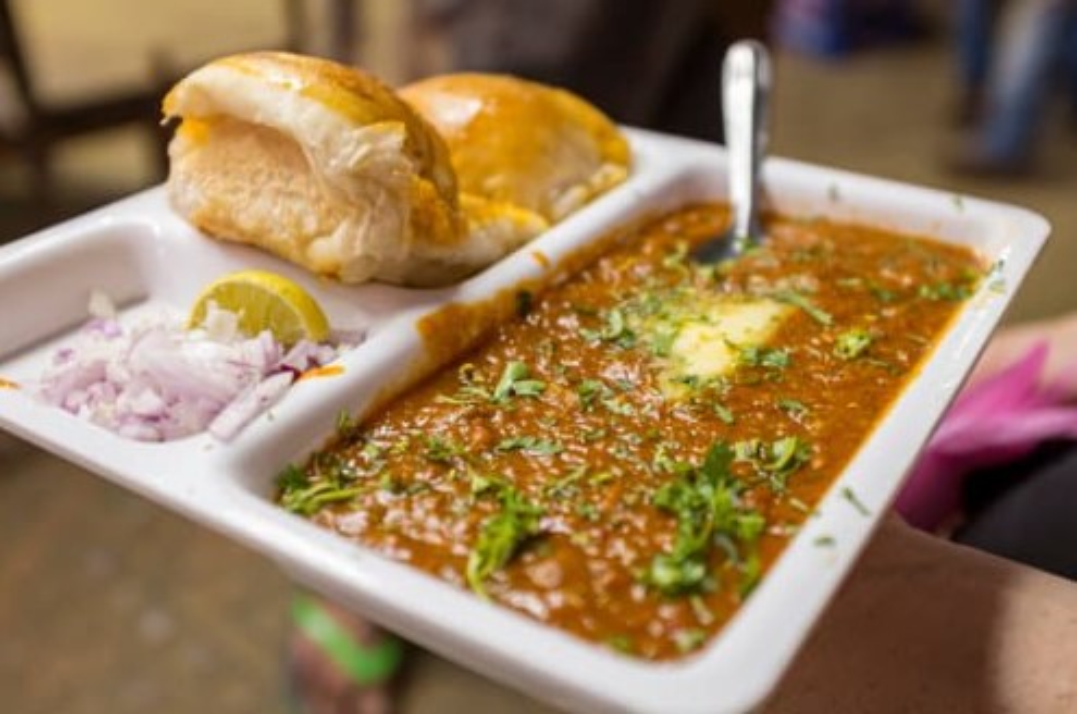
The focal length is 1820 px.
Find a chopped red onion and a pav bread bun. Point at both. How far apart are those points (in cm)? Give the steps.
Chopped red onion: pixel (175, 375), depth: about 44.9 cm
Pav bread bun: pixel (320, 170), depth: about 47.2 cm
Gap in the image plane: about 6.2 cm
Depth gap = 47.2 - 44.9 = 2.3 cm
Straight-line distance = sqrt(gap in the image plane^2 + depth gap^2) = sqrt(6.2^2 + 2.3^2) = 6.6 cm
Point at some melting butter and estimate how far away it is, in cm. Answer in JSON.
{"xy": [712, 336], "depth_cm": 49.2}
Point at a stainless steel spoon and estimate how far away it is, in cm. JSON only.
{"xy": [743, 146], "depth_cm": 57.1}
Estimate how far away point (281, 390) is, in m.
0.45
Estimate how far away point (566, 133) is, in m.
0.56
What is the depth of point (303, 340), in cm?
47.2
